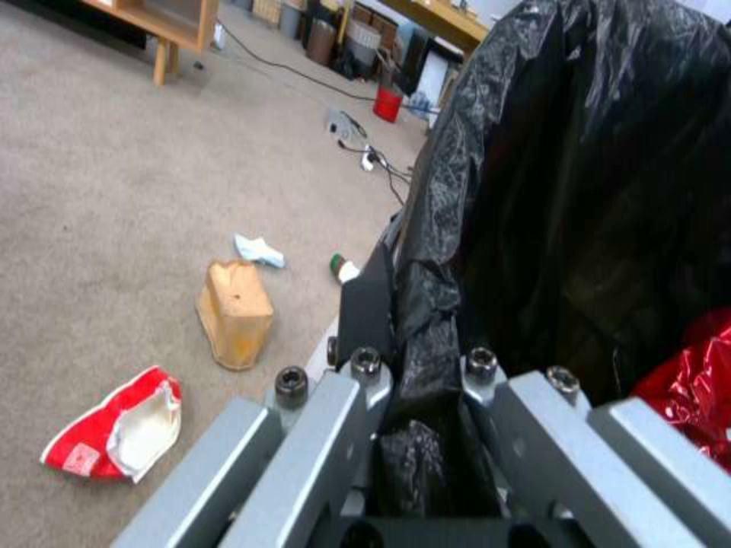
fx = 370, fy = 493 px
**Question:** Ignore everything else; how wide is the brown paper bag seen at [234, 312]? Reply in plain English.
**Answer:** 5.1 inches

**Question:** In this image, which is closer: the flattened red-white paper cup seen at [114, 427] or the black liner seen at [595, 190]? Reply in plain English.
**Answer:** The black liner, it seems.

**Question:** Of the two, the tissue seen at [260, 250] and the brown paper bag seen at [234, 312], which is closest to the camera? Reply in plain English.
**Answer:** The brown paper bag.

